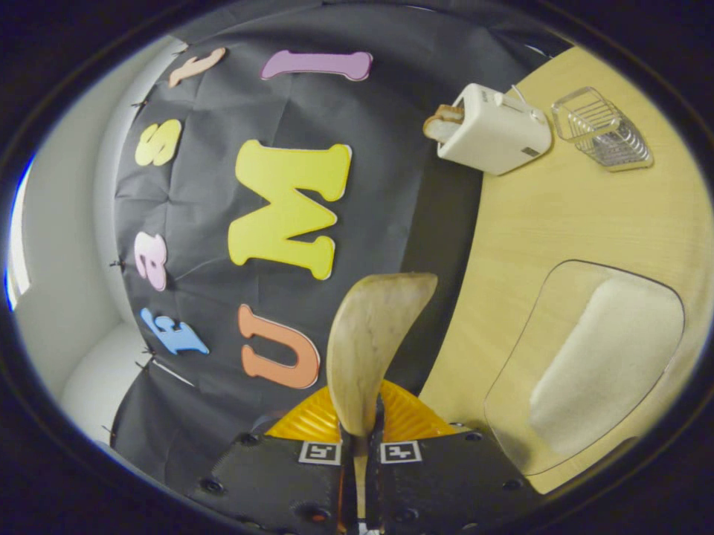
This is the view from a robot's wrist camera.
- distance from camera to the wooden spoon @ (371,342) (centimeters): 8.5
- closer: the point at (520,160) or the point at (190,284): point at (520,160)
- sensor-to-point at (300,229) distance (centimeters): 58.1
- the point at (535,215) distance from viewpoint (centimeters): 35.8
- the wooden spoon @ (371,342) distance from the point at (208,329) (centimeters): 84.1
- further back: the point at (349,149) or the point at (208,329): point at (208,329)
- camera depth of the point at (168,333) (centimeters): 74.3
- point-to-point distance the point at (300,229)–the point at (168,333) (centimeters): 76.4
